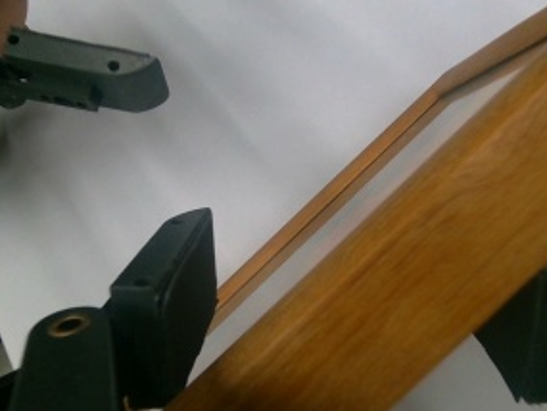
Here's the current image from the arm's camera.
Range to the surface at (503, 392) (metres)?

0.145 m.

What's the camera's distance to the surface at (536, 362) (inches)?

2.7 in.

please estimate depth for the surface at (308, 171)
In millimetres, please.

192 mm.

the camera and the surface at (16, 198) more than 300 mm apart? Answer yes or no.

No.

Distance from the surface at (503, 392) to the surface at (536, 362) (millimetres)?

95 mm.

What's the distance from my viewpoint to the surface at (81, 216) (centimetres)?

22.5 cm.

